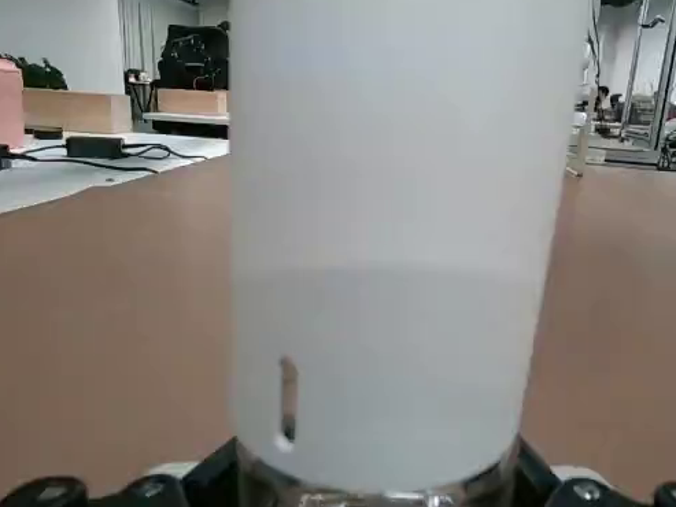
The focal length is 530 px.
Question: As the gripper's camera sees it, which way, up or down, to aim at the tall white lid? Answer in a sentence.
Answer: Pointing the TCP at the tall white lid means moving it in the image up.

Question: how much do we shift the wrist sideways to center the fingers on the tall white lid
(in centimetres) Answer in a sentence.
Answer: The lateral shift required before the jaws line up with the tall white lid is 0.7 centimetres right.

